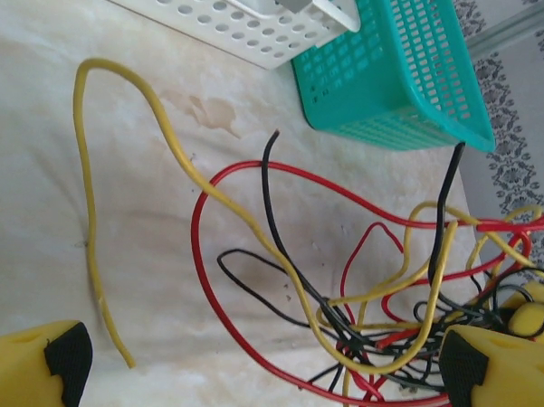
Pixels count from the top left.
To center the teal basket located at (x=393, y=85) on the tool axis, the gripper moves 3.5 inches right and 1.7 inches up.
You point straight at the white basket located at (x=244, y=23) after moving 0.5 inches left and 3.2 inches up.
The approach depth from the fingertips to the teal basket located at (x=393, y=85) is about 7.5 inches.
